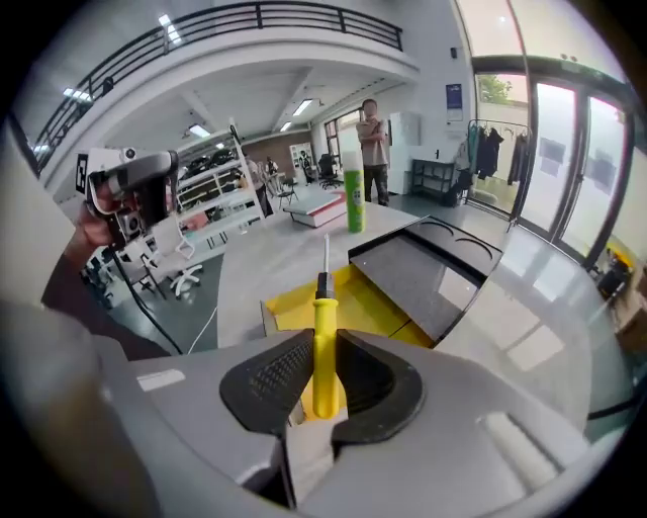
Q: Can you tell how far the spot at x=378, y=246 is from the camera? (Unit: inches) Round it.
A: Approximately 12 inches.
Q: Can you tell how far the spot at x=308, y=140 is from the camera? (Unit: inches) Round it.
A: Approximately 209 inches.
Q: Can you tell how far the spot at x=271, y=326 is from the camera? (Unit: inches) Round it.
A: Approximately 9 inches.
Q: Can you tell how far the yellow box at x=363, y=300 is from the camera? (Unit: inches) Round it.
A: Approximately 11 inches.
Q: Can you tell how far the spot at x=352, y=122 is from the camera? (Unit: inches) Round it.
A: Approximately 157 inches.
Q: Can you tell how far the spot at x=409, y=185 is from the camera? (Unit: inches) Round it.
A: Approximately 110 inches.
